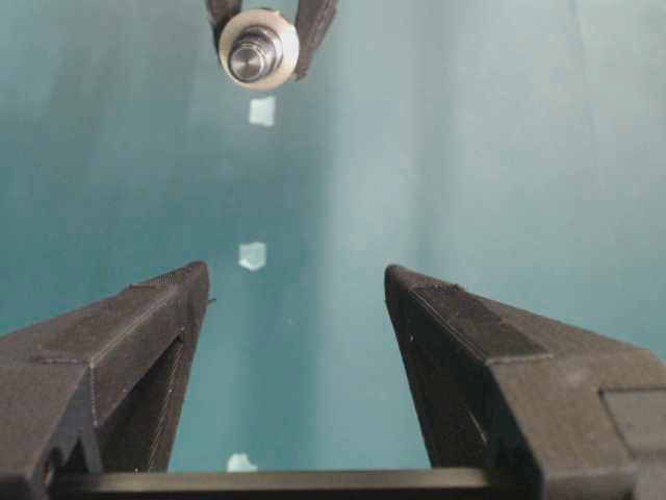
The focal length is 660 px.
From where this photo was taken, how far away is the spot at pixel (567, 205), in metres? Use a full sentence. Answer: Measured from the camera, the spot at pixel (567, 205) is 0.322m away.
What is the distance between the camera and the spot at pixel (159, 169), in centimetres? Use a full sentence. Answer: The estimated depth of the spot at pixel (159, 169) from the camera is 29.8cm.
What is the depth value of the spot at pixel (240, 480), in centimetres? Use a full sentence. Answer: Looking through the camera, the spot at pixel (240, 480) is about 7.4cm away.
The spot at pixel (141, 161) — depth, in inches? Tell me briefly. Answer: The spot at pixel (141, 161) sits 11.7in from the camera.
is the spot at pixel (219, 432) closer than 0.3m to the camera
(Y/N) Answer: Y.
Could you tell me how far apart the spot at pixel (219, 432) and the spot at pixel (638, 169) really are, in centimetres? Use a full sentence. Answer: The actual distance between the spot at pixel (219, 432) and the spot at pixel (638, 169) is close to 24.6cm.
